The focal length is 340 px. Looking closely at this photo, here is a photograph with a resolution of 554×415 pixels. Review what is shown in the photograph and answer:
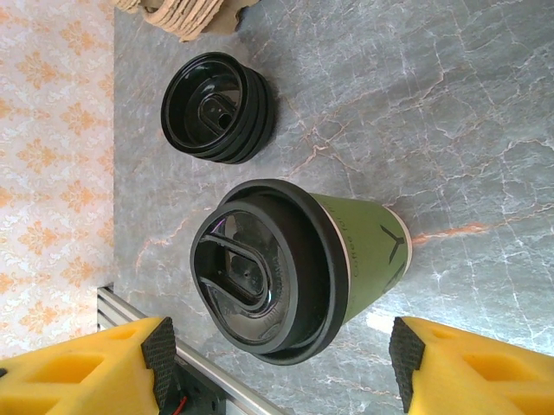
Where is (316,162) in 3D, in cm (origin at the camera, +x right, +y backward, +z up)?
(2.9, -27.8, 3.4)

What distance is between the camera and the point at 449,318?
209 millimetres

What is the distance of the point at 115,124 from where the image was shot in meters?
0.573

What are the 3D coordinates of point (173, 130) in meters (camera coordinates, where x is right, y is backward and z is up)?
(-0.094, -0.296, 0.065)

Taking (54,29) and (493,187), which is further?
(54,29)

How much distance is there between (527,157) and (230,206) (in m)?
0.159

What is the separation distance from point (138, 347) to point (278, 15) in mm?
307

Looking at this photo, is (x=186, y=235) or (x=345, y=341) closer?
(x=345, y=341)

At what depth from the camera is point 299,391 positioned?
11.74 inches

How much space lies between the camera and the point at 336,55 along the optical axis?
0.261 metres

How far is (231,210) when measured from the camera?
15.8cm

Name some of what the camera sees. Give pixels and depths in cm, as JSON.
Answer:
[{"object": "takeout coffee", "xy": [363, 251], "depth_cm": 15.8}]

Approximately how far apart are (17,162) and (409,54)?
61.9 centimetres

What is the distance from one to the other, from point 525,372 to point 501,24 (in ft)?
0.639

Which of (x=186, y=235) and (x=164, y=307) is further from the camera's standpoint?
(x=164, y=307)

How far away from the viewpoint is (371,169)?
243mm

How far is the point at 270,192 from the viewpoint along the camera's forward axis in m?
0.159

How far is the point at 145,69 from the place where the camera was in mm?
488
